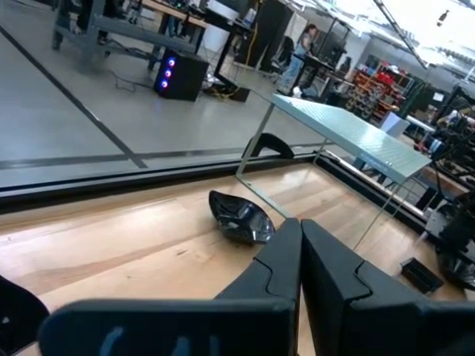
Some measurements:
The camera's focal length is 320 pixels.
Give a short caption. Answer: Gripper over a tabletop in a workshop
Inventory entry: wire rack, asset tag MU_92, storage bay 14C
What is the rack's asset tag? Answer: The rack's asset tag is MU_92.
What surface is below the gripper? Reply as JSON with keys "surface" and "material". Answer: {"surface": "table", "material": "wood"}
how much left or right till im lined up with the spot at (242,218) Answer: 5.2 centimetres to the left
How far does the hand have to reach forward to get level with the spot at (242,218)? Answer: 27.7 centimetres
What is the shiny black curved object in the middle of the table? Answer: A black bowl or dish
